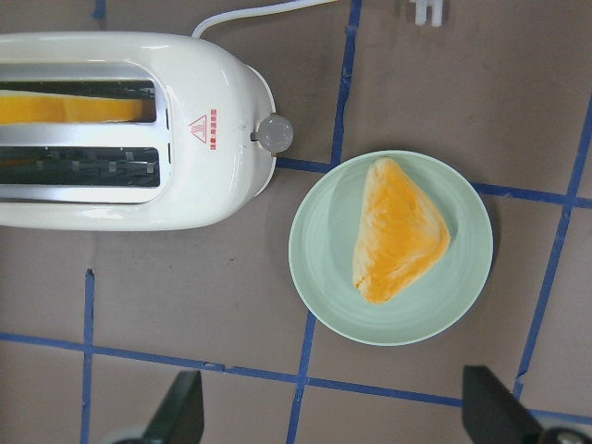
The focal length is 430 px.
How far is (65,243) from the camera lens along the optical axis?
0.46 m

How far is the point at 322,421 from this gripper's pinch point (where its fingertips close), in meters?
0.37

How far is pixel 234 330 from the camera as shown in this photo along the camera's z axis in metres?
0.47

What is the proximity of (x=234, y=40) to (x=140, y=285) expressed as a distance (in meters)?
0.27

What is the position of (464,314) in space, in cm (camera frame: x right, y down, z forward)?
(17.5, 10.2, 45.7)

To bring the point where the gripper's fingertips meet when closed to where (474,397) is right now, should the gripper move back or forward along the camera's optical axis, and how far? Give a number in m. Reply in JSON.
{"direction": "back", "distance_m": 0.023}

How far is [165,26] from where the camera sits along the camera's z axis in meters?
0.41

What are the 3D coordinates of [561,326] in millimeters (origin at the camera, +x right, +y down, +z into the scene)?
(277, 115, 455)

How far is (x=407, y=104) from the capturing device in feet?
1.36

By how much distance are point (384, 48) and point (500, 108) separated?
127mm

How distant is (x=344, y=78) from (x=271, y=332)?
278 millimetres

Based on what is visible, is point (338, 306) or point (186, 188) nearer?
point (186, 188)

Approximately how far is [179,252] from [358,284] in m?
0.19

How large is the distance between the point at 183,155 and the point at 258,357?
0.28m

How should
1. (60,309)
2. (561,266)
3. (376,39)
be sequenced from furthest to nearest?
1. (60,309)
2. (561,266)
3. (376,39)

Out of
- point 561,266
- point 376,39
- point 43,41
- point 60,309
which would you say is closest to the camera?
point 43,41

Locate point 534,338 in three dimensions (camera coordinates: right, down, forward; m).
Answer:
(0.251, 0.128, 0.459)

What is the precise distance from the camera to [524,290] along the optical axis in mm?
448

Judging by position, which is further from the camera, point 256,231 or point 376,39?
point 256,231

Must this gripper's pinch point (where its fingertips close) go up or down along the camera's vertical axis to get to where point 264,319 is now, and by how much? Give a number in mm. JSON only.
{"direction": "down", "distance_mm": 50}

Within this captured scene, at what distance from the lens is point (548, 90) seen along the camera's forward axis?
40.7 centimetres

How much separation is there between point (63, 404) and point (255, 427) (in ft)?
0.75

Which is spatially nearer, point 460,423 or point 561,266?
point 561,266

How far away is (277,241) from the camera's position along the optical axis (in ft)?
1.47

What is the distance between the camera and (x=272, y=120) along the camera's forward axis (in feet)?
0.94

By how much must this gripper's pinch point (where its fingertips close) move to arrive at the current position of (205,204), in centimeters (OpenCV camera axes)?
(-7.5, -7.0, 12.7)

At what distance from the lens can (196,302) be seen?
1.532 ft
